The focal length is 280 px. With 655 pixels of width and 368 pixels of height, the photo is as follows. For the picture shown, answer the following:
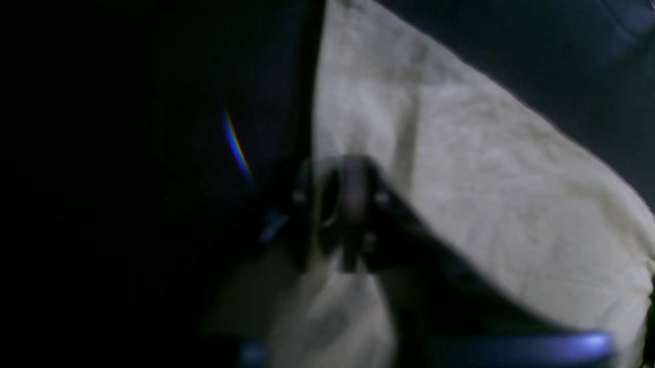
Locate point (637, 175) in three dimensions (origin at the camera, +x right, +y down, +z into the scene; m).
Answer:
(0.266, -0.010, 0.238)

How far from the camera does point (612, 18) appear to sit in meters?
0.22

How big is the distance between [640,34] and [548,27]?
0.13m

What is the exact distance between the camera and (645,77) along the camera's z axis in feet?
0.78

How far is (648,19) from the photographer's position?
23.9 cm

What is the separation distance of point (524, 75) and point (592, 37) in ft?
0.28

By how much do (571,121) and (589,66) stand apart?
0.05 meters

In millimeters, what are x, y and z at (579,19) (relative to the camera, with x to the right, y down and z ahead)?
(182, -124, 201)

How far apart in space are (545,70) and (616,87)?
9.2 cm

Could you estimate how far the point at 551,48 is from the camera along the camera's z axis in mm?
191

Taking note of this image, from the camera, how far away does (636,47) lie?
0.761ft

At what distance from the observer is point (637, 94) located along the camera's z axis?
23.4cm

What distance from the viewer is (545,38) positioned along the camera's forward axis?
188 millimetres

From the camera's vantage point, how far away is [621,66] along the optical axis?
224 millimetres

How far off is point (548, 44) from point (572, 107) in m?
0.05

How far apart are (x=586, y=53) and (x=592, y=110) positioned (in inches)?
1.69

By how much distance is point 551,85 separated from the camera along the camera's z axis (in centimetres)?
19.1

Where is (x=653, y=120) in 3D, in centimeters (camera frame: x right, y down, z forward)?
(29.0, -6.0, 24.5)
